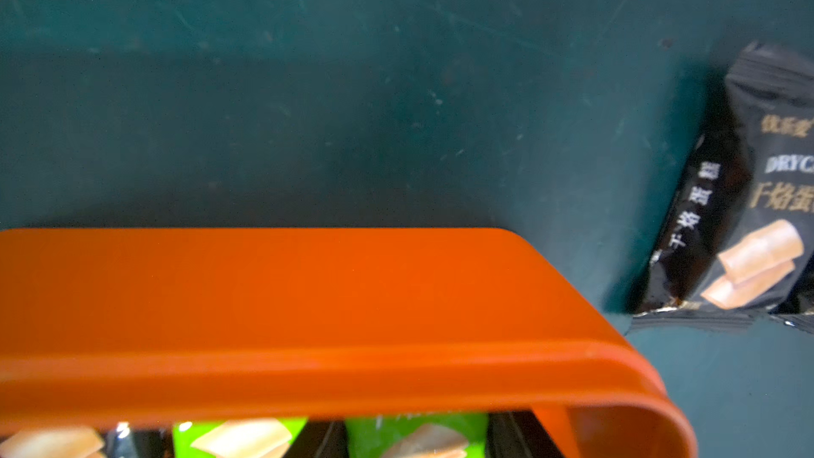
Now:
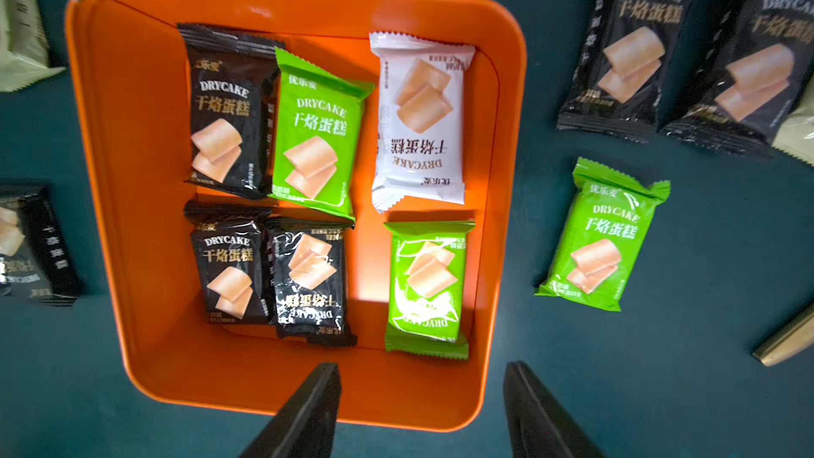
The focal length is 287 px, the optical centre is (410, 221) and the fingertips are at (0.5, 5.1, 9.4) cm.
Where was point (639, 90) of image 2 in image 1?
[755, 298]
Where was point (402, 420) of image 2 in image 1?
out of view
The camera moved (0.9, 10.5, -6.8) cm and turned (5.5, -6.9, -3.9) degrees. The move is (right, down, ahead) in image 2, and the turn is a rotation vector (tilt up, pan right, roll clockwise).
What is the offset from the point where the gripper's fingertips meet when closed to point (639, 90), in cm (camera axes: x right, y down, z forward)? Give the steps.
Same point in image 1: (755, 298)
Lens distortion: small
With the camera's turn undone = (755, 298) rotated by (-5.5, 6.9, 3.9) degrees = (863, 376)
Parallax in y = 376 - 90 = 286 px
Pixels from centre = 376 - 221 = 155 px
Depth = (focal length × move down - pixels from centre × move ahead) / parallax = (287 × 10.5 - 155 × (-6.8)) / 286 = (3013.5 - (-1054)) / 286 = 4067.5 / 286 = 14.2 cm
Right of the camera ≈ 11.4 cm
Down from the camera ≈ -6.1 cm
Offset = (right, down, depth) - fingertips = (11.4, -6.1, 14.2) - (0.5, 5.1, 9.4) = (10.9, -11.2, 4.8) cm
Is that point where the fingertips would close? no
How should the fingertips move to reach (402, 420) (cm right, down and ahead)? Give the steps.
Same point in image 1: out of view, so can't triangulate
Depth ≈ 15.3 cm
Right of the camera ≈ -0.4 cm
Down from the camera ≈ 9.9 cm
Offset = (right, down, depth) - fingertips = (-0.4, 9.9, 15.3) - (0.5, 5.1, 9.4) = (-0.9, 4.8, 5.9) cm
Is that point where the fingertips would close? no
